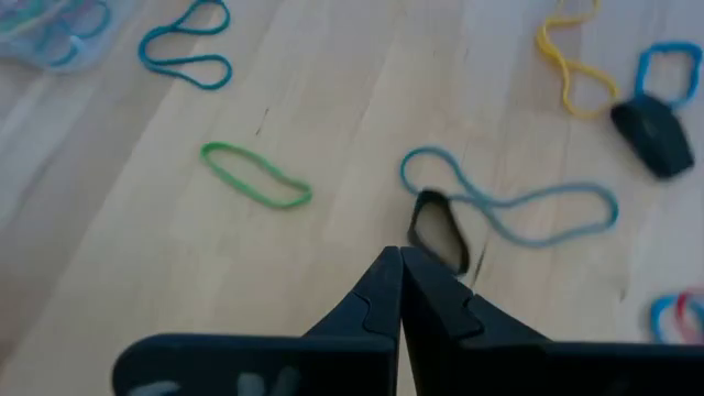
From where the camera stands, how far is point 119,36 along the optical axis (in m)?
0.265

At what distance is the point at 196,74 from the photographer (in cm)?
25.6

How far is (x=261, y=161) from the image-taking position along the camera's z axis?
23.6 centimetres

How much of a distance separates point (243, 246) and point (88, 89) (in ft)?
0.542

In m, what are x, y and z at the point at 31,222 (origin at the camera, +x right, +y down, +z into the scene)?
(-0.200, 0.013, 0.218)

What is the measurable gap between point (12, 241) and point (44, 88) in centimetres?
11.1

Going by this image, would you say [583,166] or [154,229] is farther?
[583,166]

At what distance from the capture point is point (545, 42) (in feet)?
0.897

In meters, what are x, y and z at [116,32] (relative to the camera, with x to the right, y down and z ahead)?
(-0.181, -0.129, 0.266)

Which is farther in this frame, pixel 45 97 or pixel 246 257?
pixel 45 97

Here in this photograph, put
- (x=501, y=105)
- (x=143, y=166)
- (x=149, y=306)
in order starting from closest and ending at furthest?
(x=149, y=306), (x=143, y=166), (x=501, y=105)

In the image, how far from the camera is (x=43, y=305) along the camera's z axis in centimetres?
20.3

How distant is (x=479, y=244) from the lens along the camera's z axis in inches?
8.70

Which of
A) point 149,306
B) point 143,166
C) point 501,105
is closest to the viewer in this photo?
point 149,306

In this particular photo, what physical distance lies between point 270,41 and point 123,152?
0.130m

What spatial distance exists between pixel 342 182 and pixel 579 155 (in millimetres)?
164

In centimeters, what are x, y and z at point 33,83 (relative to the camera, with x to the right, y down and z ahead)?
(-22.8, -8.5, 25.0)

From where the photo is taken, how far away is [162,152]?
9.28 inches

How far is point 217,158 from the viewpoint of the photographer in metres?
0.235

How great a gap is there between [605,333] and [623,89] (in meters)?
0.178

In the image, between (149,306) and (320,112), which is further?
(320,112)

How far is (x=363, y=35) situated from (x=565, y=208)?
0.190 m

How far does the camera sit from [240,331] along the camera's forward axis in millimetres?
201
